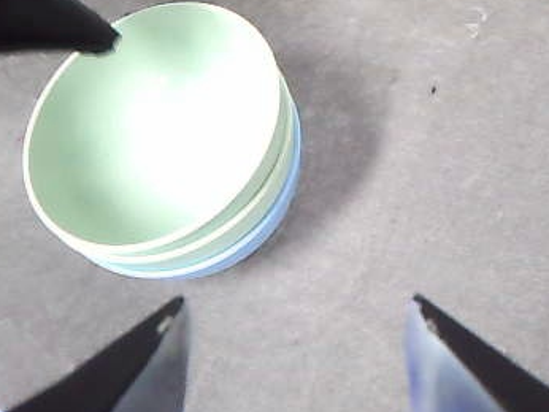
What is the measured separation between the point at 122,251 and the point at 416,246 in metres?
0.153

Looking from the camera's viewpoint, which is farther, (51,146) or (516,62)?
(516,62)

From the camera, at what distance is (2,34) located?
0.304 meters

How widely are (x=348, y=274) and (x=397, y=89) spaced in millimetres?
115

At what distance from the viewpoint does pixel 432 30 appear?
1.387ft

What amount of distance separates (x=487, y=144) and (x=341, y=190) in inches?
3.31

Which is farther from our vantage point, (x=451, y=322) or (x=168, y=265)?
(x=168, y=265)

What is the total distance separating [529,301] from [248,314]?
5.67 inches

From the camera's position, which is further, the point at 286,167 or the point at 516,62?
the point at 516,62

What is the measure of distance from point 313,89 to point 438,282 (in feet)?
0.458

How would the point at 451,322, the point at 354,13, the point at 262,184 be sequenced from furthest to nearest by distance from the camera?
the point at 354,13 > the point at 262,184 > the point at 451,322

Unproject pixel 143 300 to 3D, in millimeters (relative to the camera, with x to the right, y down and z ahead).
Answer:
(-73, 52, 403)

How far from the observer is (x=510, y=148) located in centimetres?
38.4

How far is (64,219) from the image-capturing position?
345 mm

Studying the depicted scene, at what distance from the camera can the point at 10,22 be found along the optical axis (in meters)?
0.303

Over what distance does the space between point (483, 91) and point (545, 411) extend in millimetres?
335

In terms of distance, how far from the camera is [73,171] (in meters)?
0.371

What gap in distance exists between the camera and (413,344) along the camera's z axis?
12.2 centimetres

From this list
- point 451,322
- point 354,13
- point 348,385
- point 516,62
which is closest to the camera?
point 451,322

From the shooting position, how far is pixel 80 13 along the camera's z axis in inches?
12.68

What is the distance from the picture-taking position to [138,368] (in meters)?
0.100

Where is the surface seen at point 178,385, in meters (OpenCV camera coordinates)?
(-0.016, 0.029, 0.118)

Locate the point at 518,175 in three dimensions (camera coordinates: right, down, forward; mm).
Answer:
(130, -17, 377)
